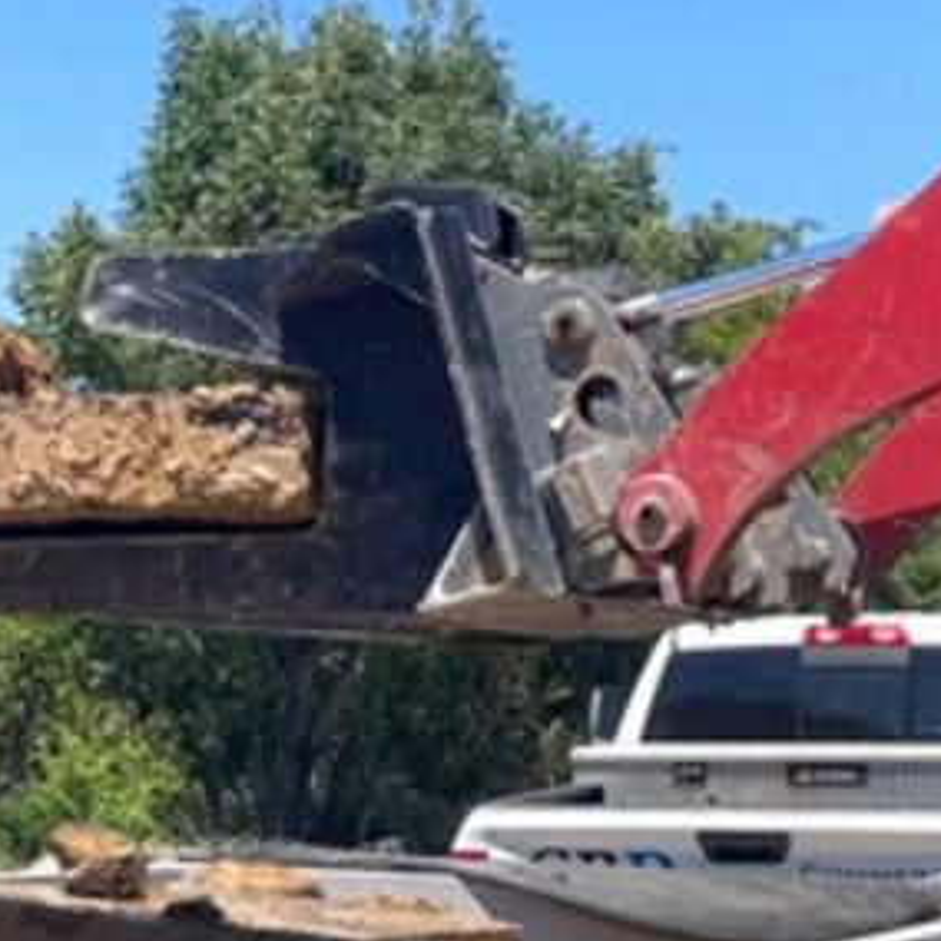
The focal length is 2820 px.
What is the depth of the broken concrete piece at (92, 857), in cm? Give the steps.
Edge pixels: (48, 854), (148, 855)
True size ≈ 21.1 cm
Apparent size = √((148 - 48)² + (855 - 854)²) = 100 px
Distance from the camera = focal length · true size / apparent size = 2820 · 21.1 / 100 = 595.0 cm
